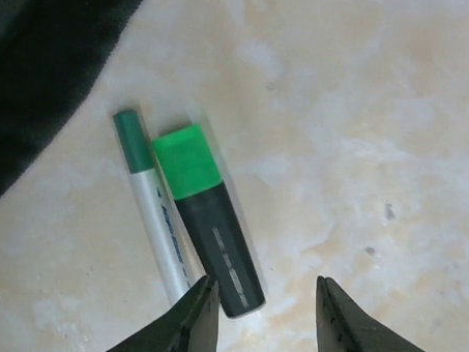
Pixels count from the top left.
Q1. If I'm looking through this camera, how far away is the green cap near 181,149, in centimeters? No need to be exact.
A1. about 22 centimeters

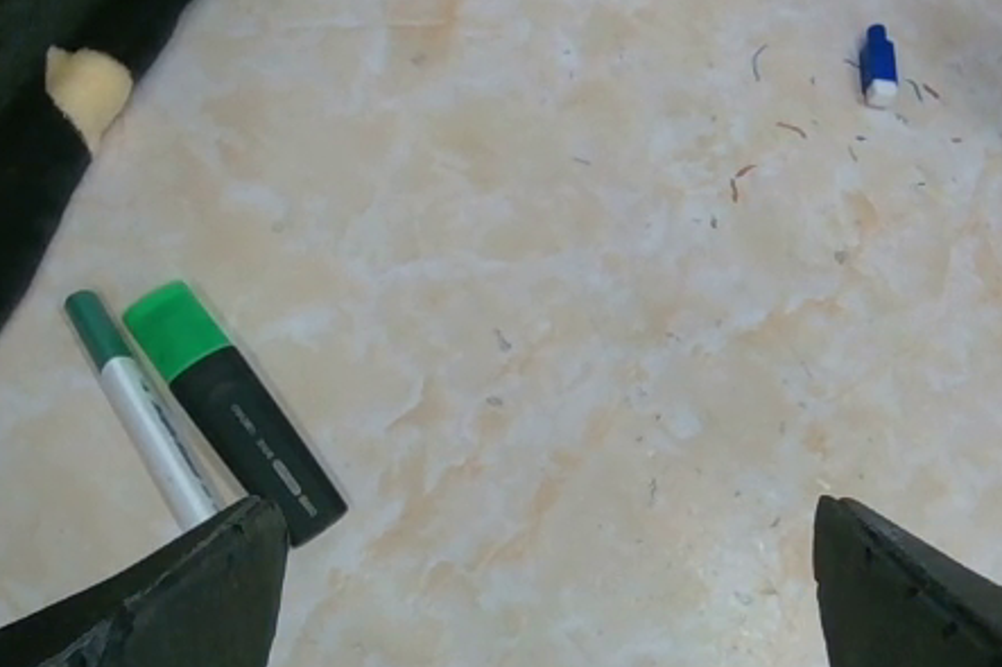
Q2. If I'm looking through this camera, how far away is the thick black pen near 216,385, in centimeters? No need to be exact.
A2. about 34 centimeters

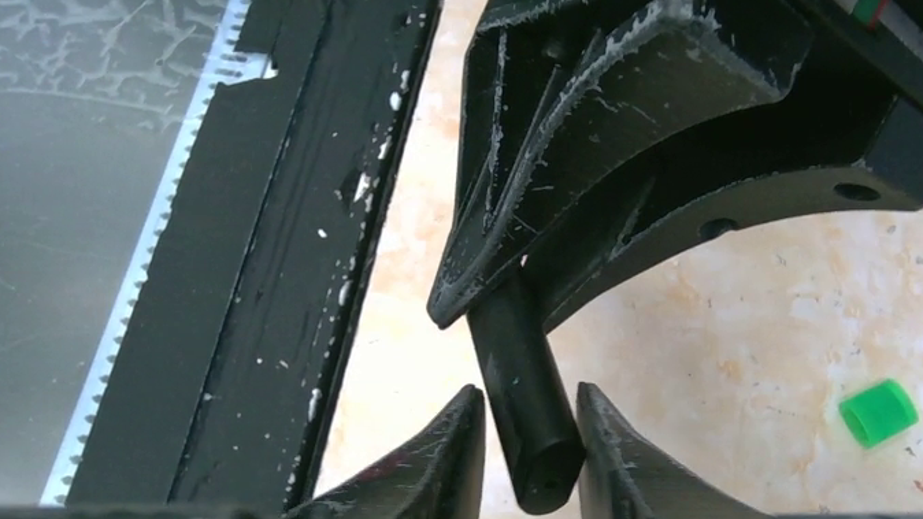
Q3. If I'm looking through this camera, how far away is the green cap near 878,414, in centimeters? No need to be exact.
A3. about 30 centimeters

